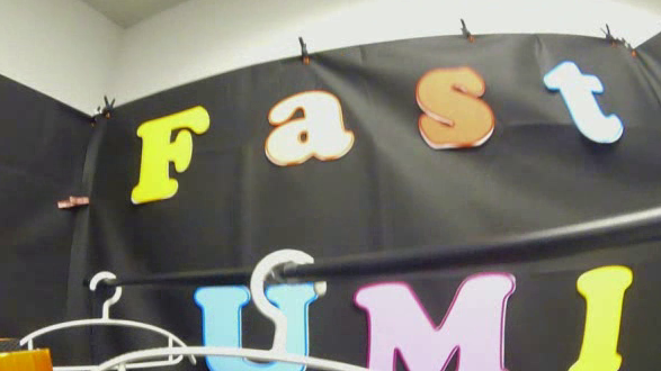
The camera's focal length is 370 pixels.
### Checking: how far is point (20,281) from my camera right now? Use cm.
about 71.4 cm

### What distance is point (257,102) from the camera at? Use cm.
about 101.9 cm

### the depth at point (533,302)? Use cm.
about 62.2 cm

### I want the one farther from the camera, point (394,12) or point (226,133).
point (394,12)

